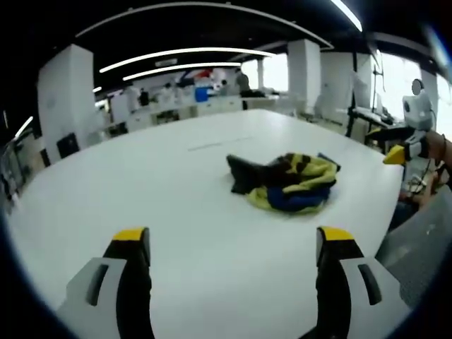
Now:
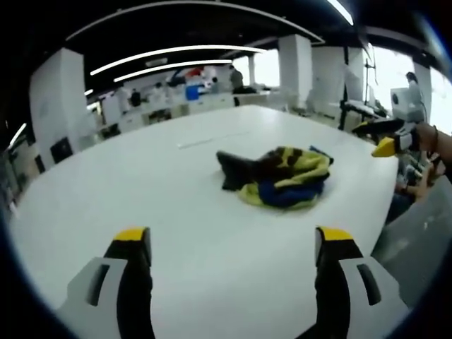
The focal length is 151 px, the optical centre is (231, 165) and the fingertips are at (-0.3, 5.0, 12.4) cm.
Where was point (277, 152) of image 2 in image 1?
[286, 158]
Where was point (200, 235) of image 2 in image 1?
[207, 236]
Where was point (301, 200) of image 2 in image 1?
[308, 206]
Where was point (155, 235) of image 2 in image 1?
[155, 235]
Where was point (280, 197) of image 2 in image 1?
[287, 202]
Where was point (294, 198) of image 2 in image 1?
[302, 203]
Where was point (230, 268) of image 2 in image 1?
[236, 269]
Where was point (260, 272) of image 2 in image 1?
[265, 274]
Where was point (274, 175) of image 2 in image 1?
[282, 180]
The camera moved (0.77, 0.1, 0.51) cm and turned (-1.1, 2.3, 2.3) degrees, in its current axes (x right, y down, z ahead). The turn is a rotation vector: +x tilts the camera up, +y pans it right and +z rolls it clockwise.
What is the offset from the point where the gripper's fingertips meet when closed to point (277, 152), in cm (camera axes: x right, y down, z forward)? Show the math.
In image 1: (286, 158)
Lens distortion: small
Without the rotation = (286, 158) rotated by (1.1, -2.3, -2.3) degrees = (279, 153)
Parallax in x = 279 − 277 = 2 px, too small to triangulate
Depth ≈ 28.8 cm
Right of the camera ≈ 9.1 cm
Down from the camera ≈ -2.6 cm
From the fingertips = (right, down, depth) − fingertips = (9.1, -2.6, 28.8) − (-0.3, 5.0, 12.4) = (9.4, -7.6, 16.4) cm
Between the fingers? no
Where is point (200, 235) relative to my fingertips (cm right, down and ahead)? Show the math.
In image 1: (207, 236)
Lens distortion: small
Without the rotation = (207, 236) rotated by (1.1, -2.3, -2.3) degrees = (204, 234)
Parallax in x = 204 − 200 = 4 px, too small to triangulate
Depth ≈ 21.1 cm
Right of the camera ≈ -4.7 cm
Down from the camera ≈ 10.7 cm
From the fingertips = (right, down, depth) − fingertips = (-4.7, 10.7, 21.1) − (-0.3, 5.0, 12.4) = (-4.4, 5.7, 8.7) cm
Between the fingers? no
